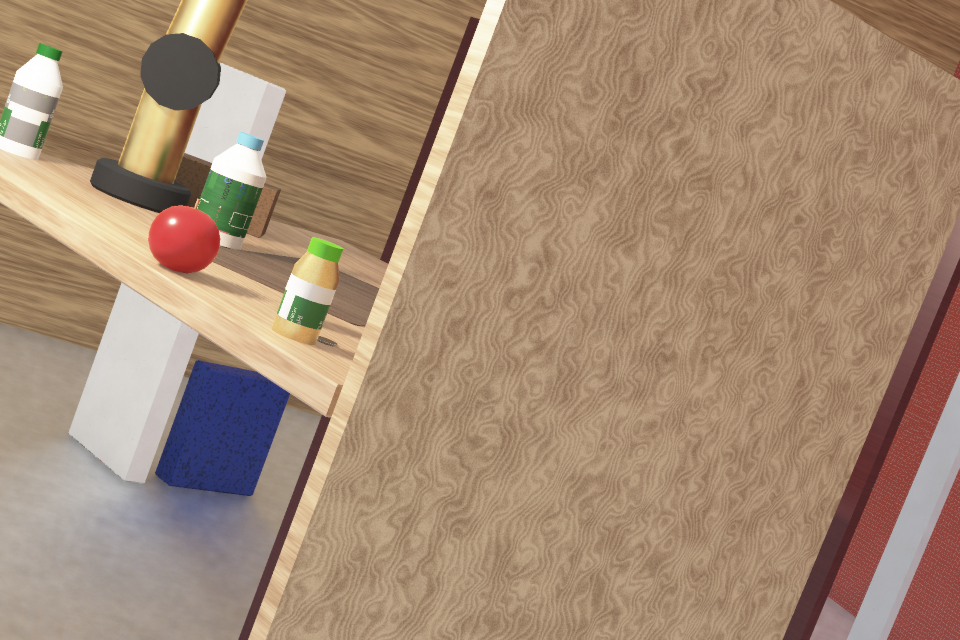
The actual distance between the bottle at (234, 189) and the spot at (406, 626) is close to 66 cm.
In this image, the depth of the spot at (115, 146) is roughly 439 cm.
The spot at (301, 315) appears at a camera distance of 139 cm.
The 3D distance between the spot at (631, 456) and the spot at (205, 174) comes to 81 cm.
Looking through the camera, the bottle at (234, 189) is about 181 cm away.
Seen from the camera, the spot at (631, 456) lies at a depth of 148 cm.
